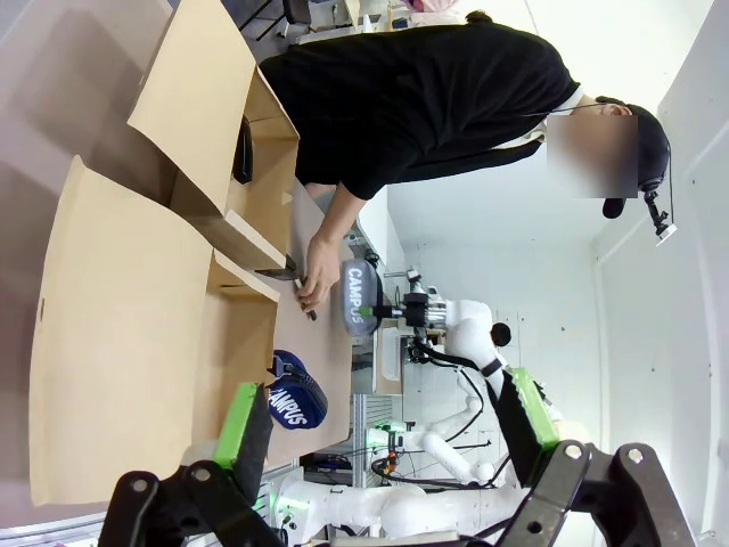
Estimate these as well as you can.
**I'm trying to figure out if point (493, 378) or point (113, 40) is closer to the camera. Which?**
point (113, 40)

**Work out how far point (328, 235) is from the camera's viewpoint. A rough figure will do.**
It's roughly 83 cm from the lens.

**Is point (152, 302) in excess of 40 cm from the lens?**
No.

